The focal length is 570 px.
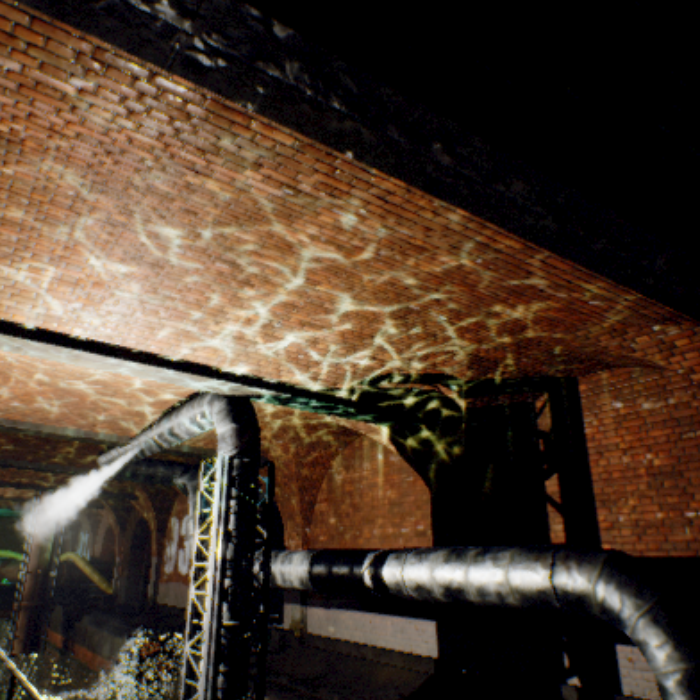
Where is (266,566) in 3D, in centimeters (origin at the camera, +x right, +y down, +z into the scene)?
(-108, 276, 714)

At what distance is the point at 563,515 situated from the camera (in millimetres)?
8469

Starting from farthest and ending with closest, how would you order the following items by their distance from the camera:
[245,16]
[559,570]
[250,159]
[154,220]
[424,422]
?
[424,422] > [559,570] > [154,220] > [250,159] > [245,16]

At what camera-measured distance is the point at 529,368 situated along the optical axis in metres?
8.42

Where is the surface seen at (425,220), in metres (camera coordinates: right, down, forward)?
(0.57, -1.01, 4.55)

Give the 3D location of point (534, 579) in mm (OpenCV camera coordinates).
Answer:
(1700, 2154, 5547)

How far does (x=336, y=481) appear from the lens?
12939 mm

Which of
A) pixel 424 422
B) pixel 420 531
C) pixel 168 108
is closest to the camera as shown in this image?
pixel 168 108

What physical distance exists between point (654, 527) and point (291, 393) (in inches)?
192

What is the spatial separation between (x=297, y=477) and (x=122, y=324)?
7.49 metres

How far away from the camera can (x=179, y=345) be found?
686 centimetres

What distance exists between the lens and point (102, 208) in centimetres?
465

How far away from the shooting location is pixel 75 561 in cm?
2599

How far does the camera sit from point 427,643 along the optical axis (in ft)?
32.3

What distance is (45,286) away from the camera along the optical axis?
5.61 m

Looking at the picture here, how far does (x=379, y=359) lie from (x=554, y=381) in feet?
9.34

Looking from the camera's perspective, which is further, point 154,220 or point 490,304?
point 490,304

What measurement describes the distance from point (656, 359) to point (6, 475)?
61.5ft

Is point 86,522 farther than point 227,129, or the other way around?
point 86,522

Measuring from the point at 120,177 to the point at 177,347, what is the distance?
2.96 meters

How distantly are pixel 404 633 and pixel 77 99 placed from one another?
993 centimetres

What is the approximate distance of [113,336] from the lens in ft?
21.4

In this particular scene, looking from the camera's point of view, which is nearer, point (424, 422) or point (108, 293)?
point (108, 293)
